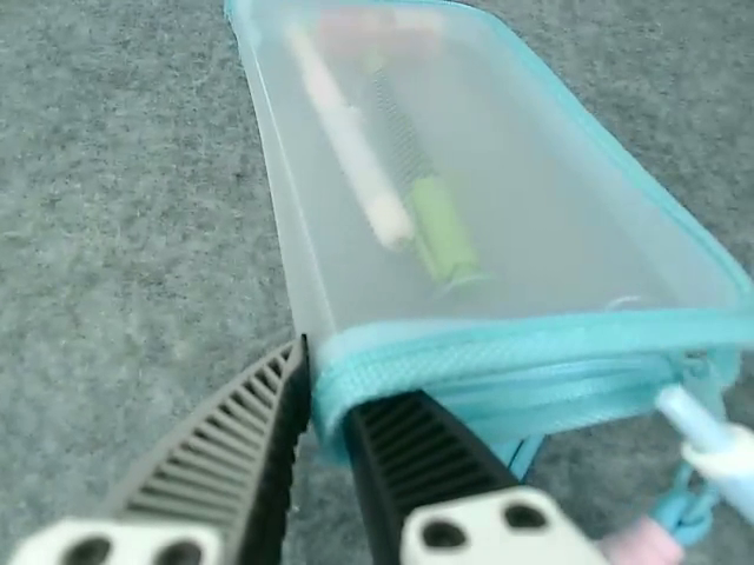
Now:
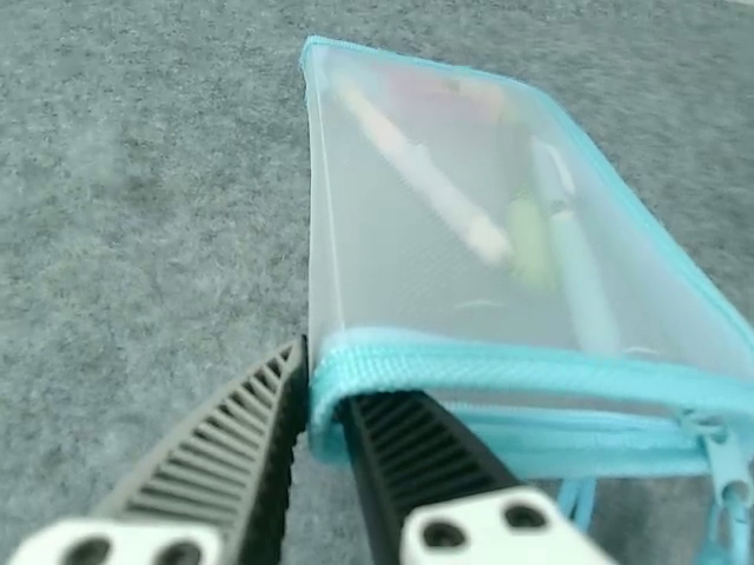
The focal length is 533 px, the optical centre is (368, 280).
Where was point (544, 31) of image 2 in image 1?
out of view
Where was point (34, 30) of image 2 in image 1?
out of view
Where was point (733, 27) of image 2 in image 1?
out of view
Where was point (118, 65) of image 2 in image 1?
out of view
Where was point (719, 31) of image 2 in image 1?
out of view
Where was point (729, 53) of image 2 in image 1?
out of view
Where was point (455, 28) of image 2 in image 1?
out of view
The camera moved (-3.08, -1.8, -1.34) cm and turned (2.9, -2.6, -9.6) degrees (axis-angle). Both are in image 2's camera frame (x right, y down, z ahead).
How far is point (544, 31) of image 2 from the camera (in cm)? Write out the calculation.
In image 1: out of view, so can't triangulate
Estimated depth ≈ 31.6 cm
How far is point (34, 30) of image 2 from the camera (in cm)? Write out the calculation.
In image 1: out of view, so can't triangulate
Estimated depth ≈ 23.0 cm
